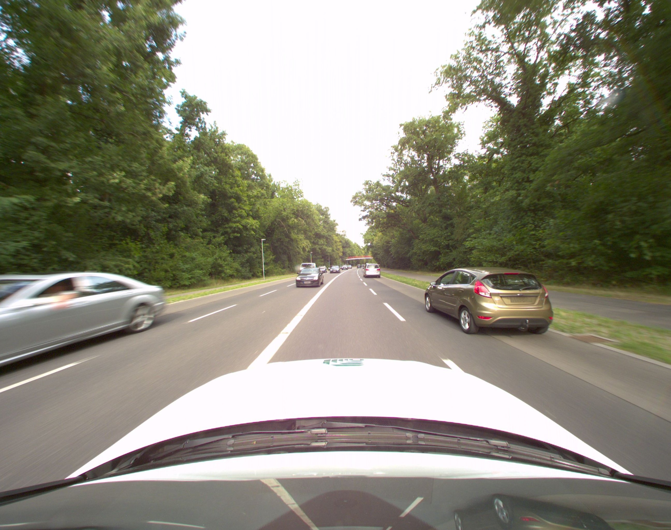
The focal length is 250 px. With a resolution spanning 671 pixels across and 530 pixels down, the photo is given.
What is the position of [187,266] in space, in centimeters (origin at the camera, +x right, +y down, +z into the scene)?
(-1190, 23, 1949)

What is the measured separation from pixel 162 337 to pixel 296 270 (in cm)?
5377

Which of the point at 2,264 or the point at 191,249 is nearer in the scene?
the point at 2,264

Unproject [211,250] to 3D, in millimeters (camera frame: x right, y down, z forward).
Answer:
(-12588, -1286, 24650)

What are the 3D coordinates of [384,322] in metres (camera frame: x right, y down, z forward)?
(1.20, 1.55, 6.72)

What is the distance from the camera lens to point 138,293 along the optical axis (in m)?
6.08

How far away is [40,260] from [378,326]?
593 inches

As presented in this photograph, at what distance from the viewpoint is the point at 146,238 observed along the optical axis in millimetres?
21474

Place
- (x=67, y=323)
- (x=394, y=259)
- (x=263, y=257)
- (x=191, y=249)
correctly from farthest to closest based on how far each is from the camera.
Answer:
(x=394, y=259) → (x=263, y=257) → (x=191, y=249) → (x=67, y=323)

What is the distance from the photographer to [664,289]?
919 cm

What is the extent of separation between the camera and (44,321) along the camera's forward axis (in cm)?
407

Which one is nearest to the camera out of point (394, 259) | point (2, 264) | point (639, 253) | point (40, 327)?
point (40, 327)

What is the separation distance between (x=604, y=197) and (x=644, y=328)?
775cm

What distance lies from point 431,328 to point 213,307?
7.97 meters

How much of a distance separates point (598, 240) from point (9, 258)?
77.1 ft

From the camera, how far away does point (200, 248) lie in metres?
22.9

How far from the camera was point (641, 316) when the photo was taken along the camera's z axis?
252 inches

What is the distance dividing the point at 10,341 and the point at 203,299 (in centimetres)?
895

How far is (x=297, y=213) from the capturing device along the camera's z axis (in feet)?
136

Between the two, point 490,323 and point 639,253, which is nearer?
point 490,323

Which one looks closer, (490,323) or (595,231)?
(490,323)

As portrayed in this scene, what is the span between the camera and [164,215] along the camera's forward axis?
21815 millimetres

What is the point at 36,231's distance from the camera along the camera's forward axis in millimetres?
10947
